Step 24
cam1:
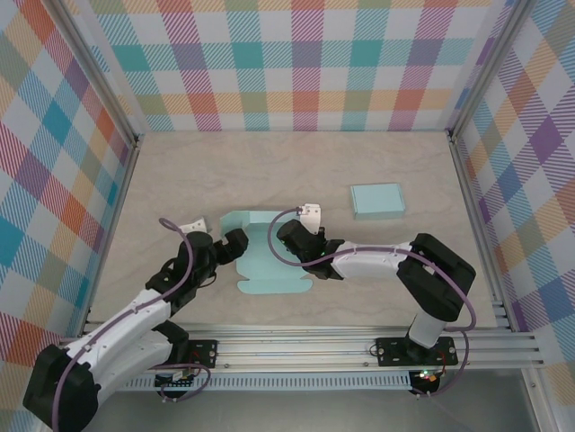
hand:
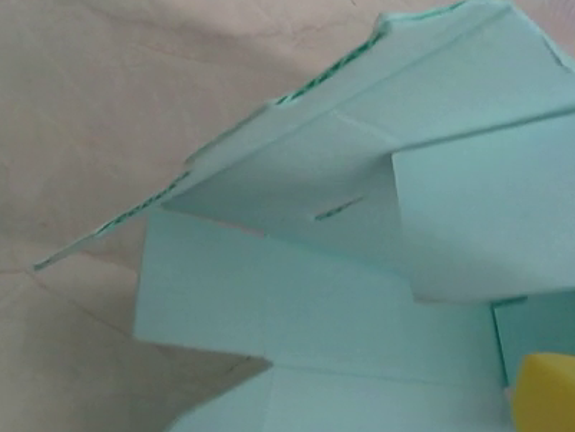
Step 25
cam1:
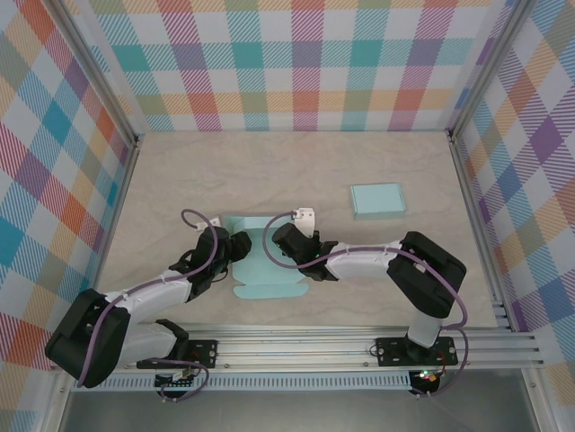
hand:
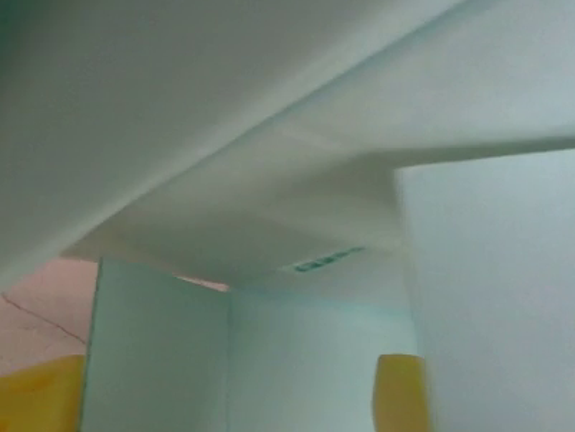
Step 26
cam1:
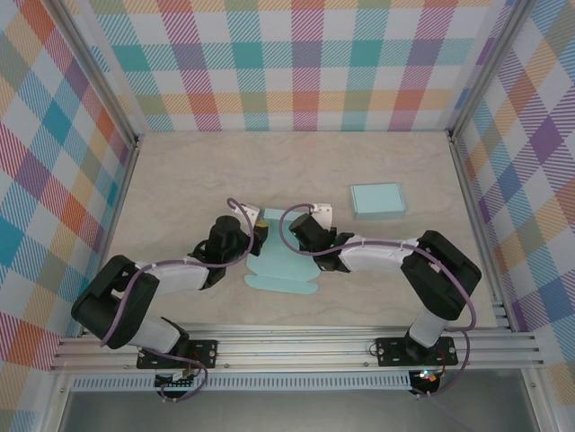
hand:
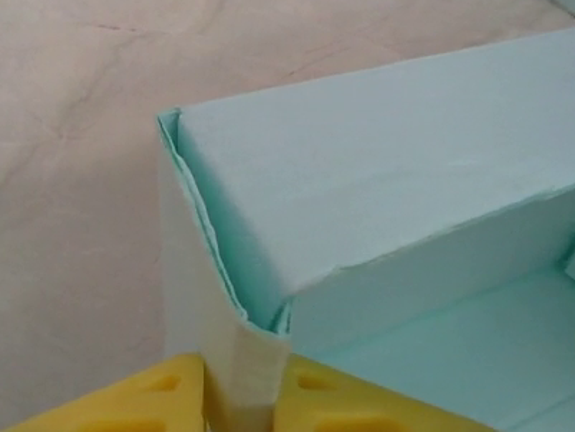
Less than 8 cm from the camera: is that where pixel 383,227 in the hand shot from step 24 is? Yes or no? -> No.
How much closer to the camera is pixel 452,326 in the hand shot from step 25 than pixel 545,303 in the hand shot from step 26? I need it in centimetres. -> 14.0 cm.
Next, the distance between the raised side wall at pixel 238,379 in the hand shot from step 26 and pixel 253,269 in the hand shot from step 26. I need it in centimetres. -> ~1.5 cm.
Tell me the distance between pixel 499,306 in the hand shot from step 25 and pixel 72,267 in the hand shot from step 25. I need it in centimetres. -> ~10.8 cm.
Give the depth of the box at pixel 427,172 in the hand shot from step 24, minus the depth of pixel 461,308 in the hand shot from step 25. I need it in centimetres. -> 6.0 cm.
